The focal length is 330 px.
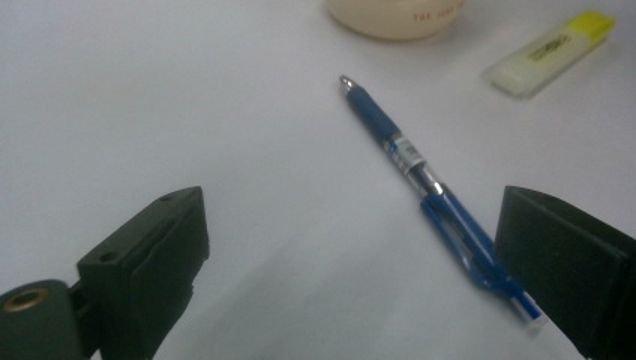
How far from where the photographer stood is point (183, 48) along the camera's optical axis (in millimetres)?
214

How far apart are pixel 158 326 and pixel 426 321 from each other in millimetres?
92

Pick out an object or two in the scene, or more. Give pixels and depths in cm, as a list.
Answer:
- blue pen [435, 194]: 14.2 cm

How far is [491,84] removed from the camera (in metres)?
0.203

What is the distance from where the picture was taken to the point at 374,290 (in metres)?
0.125

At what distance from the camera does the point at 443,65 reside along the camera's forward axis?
213 millimetres

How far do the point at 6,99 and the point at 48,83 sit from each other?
0.071 feet

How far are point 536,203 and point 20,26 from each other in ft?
1.036

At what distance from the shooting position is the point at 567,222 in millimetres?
70

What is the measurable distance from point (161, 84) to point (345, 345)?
174 mm

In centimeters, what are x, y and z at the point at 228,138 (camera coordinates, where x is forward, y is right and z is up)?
(16.9, -4.6, 2.2)

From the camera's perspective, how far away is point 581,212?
0.074 m

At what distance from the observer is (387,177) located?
0.157m

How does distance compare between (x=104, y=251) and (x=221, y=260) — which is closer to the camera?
(x=104, y=251)

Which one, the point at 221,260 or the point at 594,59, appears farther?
the point at 594,59

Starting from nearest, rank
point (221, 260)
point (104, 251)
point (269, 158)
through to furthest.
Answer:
point (104, 251)
point (221, 260)
point (269, 158)

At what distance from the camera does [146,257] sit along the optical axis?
0.209ft

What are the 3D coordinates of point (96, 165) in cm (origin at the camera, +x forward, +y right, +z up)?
(15.7, -10.7, 0.7)
